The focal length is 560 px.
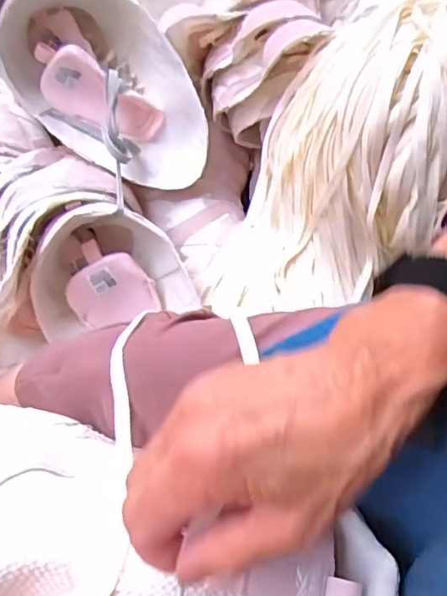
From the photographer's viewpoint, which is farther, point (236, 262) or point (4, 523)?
point (236, 262)

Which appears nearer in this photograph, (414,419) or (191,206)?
(414,419)

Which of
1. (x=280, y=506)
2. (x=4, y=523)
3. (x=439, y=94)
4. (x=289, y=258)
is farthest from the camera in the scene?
(x=289, y=258)

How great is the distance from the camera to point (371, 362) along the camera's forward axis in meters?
0.206

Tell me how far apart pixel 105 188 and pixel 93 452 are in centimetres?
33.9

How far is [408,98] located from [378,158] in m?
0.055

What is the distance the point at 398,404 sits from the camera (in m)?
0.200

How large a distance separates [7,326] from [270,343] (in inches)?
13.97

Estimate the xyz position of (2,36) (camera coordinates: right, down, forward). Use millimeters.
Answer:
(-220, -263, 573)

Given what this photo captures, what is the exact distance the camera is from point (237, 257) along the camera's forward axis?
617 mm

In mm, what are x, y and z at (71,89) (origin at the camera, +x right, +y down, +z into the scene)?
(-164, -227, 614)

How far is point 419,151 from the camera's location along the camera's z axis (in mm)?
461

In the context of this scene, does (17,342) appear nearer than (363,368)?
No

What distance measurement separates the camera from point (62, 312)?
58.9 centimetres

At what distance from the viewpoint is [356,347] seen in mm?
215

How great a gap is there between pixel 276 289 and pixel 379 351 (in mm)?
363

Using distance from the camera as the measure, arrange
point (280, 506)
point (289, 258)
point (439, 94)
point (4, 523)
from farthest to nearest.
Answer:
point (289, 258) > point (439, 94) > point (4, 523) > point (280, 506)

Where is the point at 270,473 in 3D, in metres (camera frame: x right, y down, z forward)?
(0.017, 0.061, 0.193)

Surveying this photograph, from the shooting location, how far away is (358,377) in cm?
20.4

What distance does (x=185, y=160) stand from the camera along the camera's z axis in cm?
62.0

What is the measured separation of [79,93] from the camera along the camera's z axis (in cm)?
61.7

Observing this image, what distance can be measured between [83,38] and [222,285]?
1.073 ft

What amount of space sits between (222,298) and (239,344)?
0.943 ft
